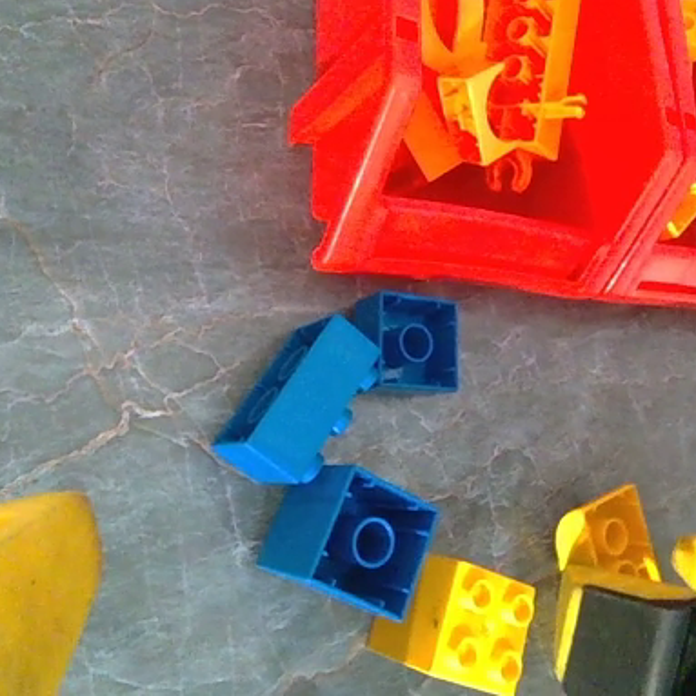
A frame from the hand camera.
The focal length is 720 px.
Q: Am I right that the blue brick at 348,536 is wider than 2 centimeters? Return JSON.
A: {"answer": true}
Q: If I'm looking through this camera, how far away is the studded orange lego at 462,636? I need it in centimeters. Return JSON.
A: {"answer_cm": 20.6}
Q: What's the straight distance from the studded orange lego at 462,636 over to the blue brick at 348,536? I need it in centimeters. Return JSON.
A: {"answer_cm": 4.8}
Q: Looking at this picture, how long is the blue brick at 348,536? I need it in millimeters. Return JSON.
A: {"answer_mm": 45}
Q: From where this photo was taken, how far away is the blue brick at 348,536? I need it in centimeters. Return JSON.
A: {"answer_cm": 19.3}
